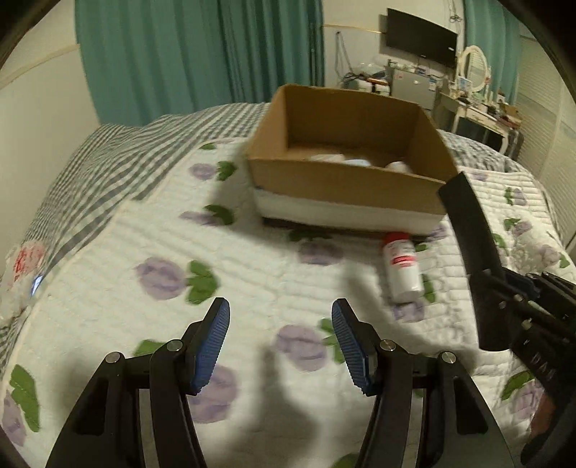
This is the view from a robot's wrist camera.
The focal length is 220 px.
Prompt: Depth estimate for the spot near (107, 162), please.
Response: 10.3 in.

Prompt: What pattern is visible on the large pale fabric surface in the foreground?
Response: The fabric bears a pattern of purple flowers with green leaves.

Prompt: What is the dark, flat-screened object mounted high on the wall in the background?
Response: It appears to be a television.

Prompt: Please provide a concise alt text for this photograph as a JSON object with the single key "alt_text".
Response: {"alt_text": "Black gripper jaws above a floral bedspread, with an open brown box, a white tube with a red cap and a hand holding a dark object."}

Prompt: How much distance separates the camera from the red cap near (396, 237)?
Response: 8.9 in.

